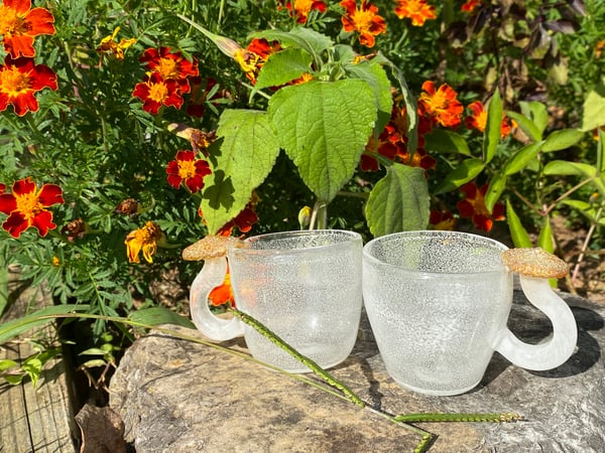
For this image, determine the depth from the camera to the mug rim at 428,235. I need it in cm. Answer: 59.4
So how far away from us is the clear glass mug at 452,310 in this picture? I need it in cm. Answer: 53.4
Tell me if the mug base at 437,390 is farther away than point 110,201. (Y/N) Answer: N
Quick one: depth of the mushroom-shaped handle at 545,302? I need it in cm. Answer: 53.7
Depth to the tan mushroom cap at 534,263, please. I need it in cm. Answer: 51.7
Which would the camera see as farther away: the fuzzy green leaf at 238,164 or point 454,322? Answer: fuzzy green leaf at 238,164
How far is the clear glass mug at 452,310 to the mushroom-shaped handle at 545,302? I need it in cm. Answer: 5.3
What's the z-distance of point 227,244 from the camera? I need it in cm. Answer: 59.2
